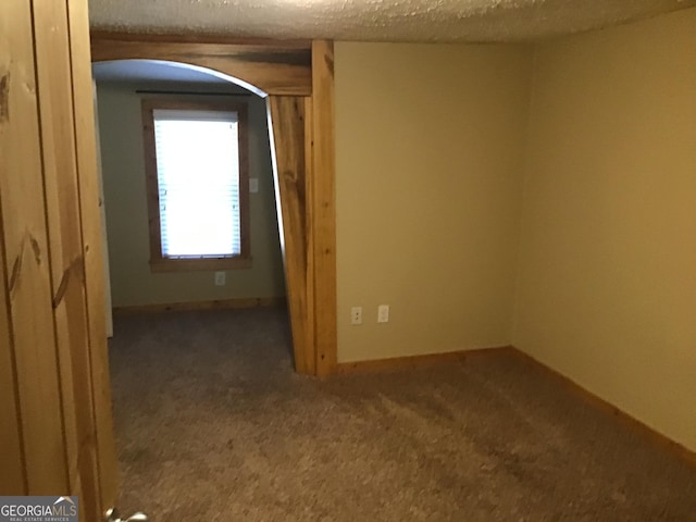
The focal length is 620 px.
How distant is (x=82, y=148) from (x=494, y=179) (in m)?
3.41

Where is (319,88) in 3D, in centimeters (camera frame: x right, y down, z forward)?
(-17, -100, 361)

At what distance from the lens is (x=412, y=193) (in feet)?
12.8

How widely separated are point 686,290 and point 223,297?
3851 mm

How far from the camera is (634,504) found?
2.61 metres

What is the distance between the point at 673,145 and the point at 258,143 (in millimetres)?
3453

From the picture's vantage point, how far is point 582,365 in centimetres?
364

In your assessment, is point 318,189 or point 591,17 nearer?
point 591,17

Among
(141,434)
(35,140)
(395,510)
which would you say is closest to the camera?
(35,140)

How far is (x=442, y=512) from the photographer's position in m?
2.54

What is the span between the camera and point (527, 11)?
2793 millimetres

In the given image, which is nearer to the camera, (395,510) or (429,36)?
(395,510)

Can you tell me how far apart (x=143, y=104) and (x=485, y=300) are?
320 cm

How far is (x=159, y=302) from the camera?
216 inches

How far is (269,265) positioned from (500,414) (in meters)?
2.88

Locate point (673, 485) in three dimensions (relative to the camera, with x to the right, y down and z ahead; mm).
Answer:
(1444, 996, 2748)

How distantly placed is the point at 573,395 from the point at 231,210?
322 cm

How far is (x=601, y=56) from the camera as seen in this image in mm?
3332

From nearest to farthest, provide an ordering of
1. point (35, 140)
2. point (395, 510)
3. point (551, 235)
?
point (35, 140) < point (395, 510) < point (551, 235)

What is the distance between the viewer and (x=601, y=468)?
288 centimetres

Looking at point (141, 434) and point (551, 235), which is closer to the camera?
point (141, 434)

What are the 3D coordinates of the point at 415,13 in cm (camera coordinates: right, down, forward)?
(31, -113, 282)

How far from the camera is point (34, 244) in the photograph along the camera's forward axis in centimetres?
76
